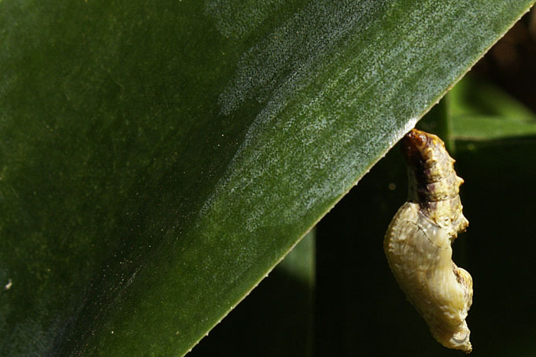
what length is the chrysalis segment
No need to be exact. Answer in a sentence. It comes to about 1 in.
I'd like the distance from the camera to the chrysalis segment. No need to be exact. Tell me briefly. Maybe 5 in.
Does the chrysalis segment surpass 1 in in width? Return a boolean. false
